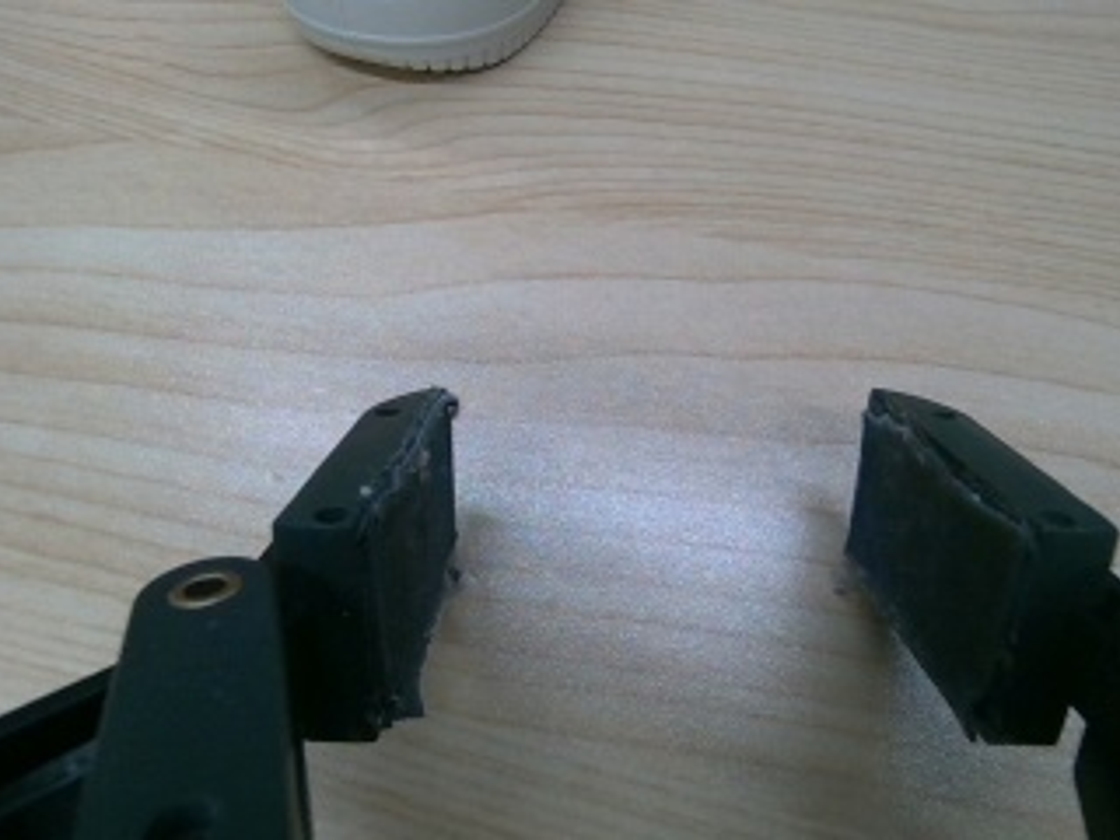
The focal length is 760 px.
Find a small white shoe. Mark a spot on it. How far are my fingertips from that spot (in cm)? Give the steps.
Where the fingertips would meet: pixel (654, 463), depth ≈ 11.2 cm
Small white shoe: pixel (442, 36), depth ≈ 15.0 cm
Forward = object depth − fingertip depth = 15.0 − 11.2 = 3.8 cm
Right of the fingertips ≈ -3.9 cm
Down from the fingertips ≈ -8.2 cm
Total distance = √(forward² + right² + down²) = √(3.8² + (-3.9)² + (-8.2)²) = 9.8 cm
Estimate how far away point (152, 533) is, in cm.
10.9
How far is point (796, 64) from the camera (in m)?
0.161
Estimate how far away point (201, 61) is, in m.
0.160
